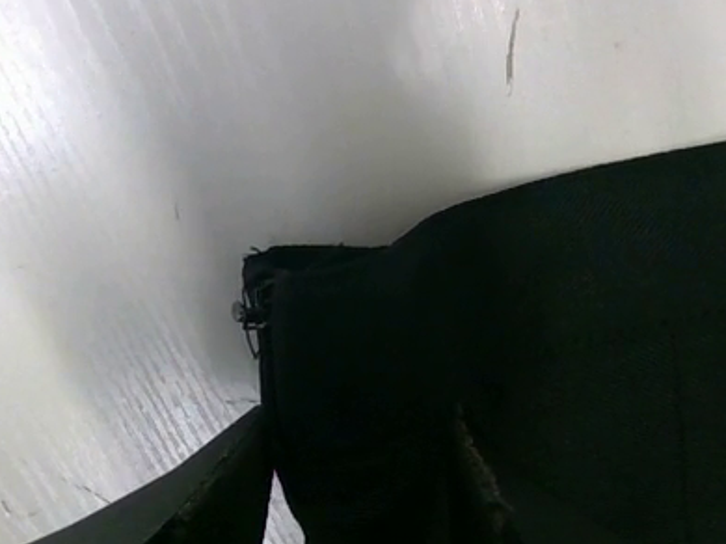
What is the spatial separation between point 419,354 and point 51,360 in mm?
76

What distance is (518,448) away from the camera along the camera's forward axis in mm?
164

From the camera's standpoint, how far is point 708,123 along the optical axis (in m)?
0.145

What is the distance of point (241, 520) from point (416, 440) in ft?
0.174

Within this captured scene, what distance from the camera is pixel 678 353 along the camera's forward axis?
158mm

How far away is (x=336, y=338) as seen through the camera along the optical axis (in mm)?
144

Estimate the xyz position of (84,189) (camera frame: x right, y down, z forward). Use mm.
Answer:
(-52, -15, 140)

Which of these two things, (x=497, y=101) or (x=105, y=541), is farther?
(x=497, y=101)

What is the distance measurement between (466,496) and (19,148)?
0.101 metres

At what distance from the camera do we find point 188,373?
154 mm

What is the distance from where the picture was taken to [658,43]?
0.456 ft

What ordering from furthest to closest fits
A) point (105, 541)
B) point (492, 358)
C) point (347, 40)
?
point (492, 358) → point (347, 40) → point (105, 541)

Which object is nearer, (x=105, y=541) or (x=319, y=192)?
(x=105, y=541)

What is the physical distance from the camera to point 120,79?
134 mm

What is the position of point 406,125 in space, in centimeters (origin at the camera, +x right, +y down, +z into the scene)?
(0.8, -2.7, 14.1)

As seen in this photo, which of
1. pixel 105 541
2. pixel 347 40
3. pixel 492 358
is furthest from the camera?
pixel 492 358

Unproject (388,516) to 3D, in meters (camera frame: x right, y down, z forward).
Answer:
(0.005, 0.053, 0.155)

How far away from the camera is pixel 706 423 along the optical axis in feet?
0.541

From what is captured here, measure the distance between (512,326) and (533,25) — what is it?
0.060m

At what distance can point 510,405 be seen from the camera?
161mm

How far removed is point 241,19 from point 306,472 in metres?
0.088

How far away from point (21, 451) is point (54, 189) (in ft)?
0.194

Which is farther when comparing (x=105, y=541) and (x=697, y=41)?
(x=697, y=41)
